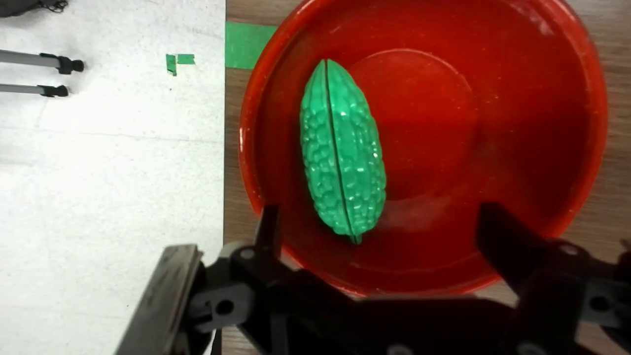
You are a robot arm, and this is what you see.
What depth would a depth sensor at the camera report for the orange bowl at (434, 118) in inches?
8 in
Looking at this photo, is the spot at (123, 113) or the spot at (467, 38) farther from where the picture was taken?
the spot at (123, 113)
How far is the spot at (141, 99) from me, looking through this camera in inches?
34 in
